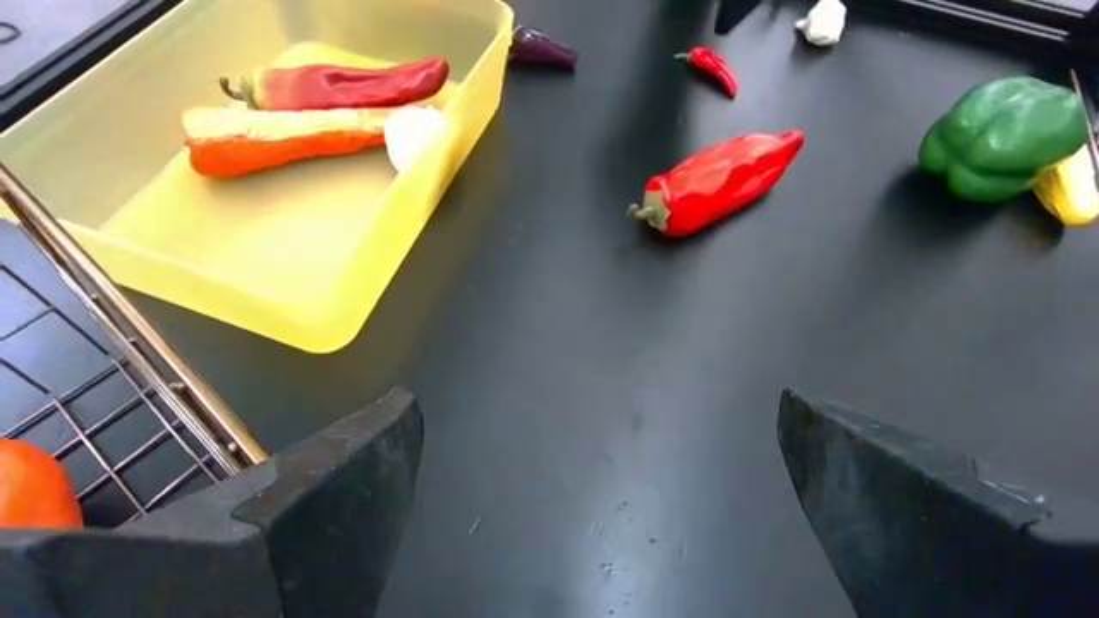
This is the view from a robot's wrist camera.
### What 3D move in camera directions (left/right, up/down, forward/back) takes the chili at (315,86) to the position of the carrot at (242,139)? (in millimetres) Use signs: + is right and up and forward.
-31, -43, -28

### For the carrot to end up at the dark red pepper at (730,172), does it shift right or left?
right

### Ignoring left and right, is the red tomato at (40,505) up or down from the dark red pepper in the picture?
down

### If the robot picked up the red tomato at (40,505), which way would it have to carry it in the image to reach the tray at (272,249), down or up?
up

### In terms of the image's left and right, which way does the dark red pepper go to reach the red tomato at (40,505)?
left

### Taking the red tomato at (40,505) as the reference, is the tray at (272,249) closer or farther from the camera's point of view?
farther

